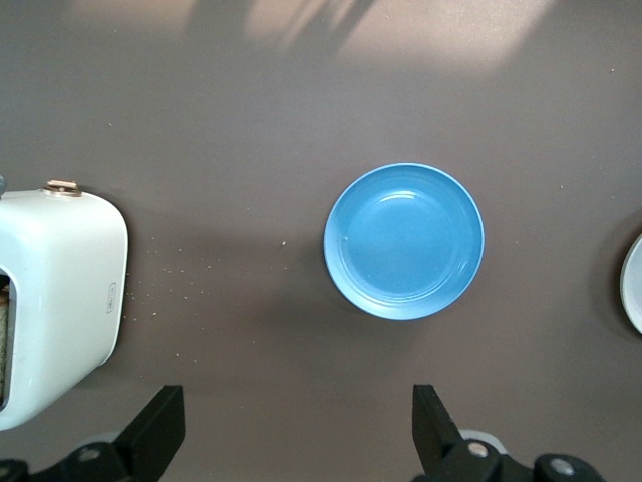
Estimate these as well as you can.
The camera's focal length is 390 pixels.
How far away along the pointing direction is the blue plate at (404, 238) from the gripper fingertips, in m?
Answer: 0.338 m
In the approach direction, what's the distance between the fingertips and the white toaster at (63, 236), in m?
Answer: 0.207 m
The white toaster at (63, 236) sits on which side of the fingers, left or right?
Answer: left
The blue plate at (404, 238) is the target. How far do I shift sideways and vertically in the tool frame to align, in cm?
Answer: right by 11.2 cm, then up by 4.1 cm
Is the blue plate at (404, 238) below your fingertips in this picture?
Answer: no
